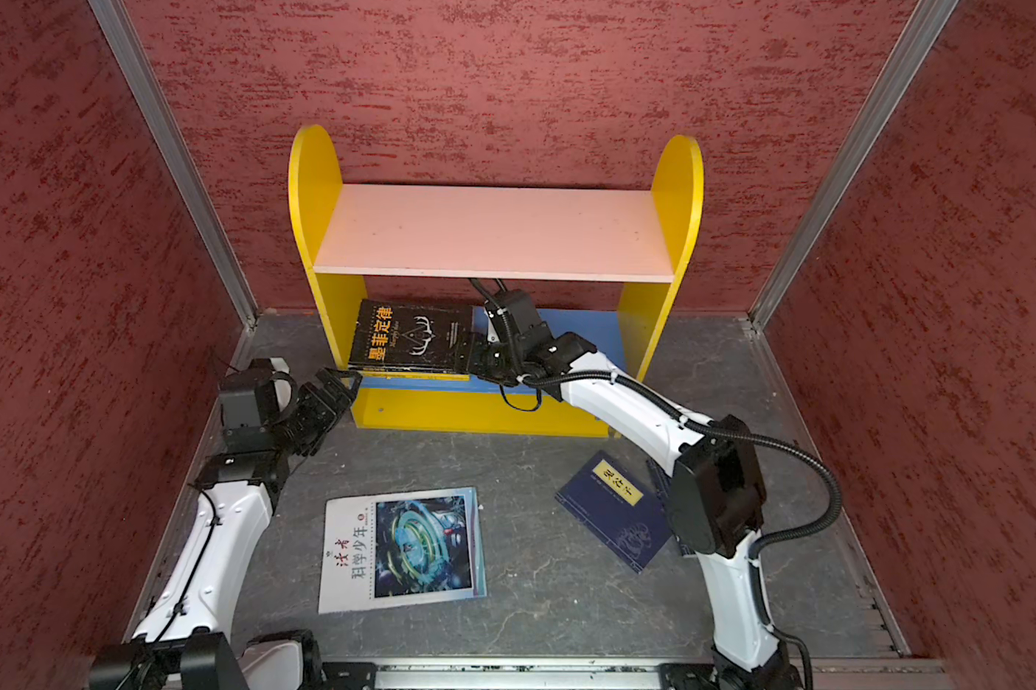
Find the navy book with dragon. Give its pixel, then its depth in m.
(636, 541), 0.899 m
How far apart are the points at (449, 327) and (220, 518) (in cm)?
53.9
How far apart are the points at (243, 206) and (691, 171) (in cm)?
84.3
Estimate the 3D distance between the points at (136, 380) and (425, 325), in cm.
48.3
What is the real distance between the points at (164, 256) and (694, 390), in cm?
105.7
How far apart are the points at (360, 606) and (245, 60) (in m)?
0.883
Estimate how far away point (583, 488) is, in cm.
98.0
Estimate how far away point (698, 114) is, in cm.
92.3
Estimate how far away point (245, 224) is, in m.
1.108
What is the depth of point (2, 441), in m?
0.625
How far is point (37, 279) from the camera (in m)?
0.677
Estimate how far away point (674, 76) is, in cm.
87.1
